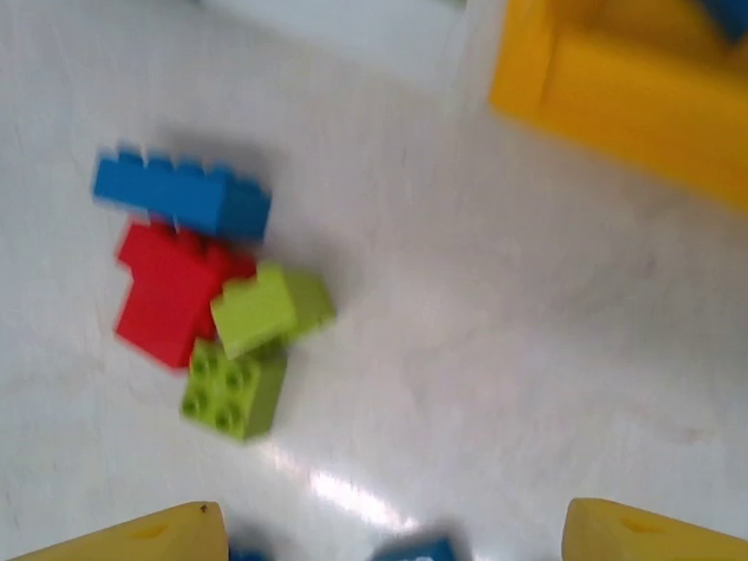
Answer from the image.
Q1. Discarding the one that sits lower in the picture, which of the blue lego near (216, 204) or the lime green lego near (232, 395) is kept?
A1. The blue lego.

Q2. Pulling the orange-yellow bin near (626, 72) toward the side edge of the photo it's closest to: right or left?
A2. Right.

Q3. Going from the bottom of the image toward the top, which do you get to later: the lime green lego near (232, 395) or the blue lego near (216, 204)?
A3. The blue lego.

